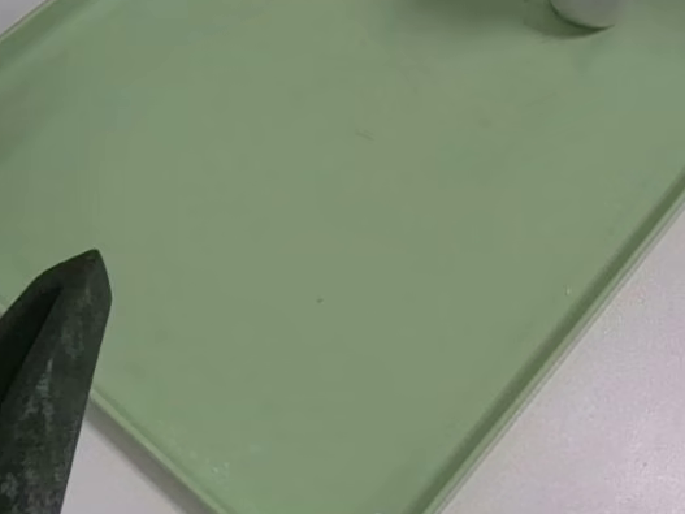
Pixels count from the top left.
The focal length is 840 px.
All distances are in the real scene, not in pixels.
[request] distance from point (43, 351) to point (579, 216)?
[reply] 29.5 cm
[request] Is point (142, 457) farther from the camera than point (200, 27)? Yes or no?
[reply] No
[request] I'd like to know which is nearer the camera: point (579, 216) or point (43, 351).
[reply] Point (43, 351)
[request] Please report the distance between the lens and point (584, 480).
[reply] 31.2 cm
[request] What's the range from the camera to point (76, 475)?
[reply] 30.6 cm
